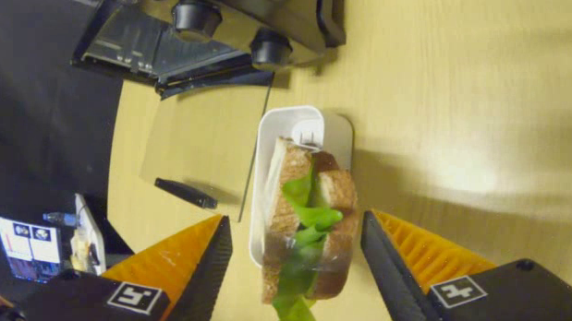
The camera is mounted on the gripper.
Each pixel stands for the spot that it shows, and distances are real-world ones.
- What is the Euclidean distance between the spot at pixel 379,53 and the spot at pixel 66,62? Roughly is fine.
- 128 cm.
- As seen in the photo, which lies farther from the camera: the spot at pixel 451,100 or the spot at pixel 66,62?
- The spot at pixel 66,62.
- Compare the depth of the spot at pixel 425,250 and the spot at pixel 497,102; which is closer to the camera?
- The spot at pixel 425,250.
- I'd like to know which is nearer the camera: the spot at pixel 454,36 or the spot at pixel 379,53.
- The spot at pixel 454,36.
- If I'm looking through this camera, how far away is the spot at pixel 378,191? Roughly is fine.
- 22 cm.
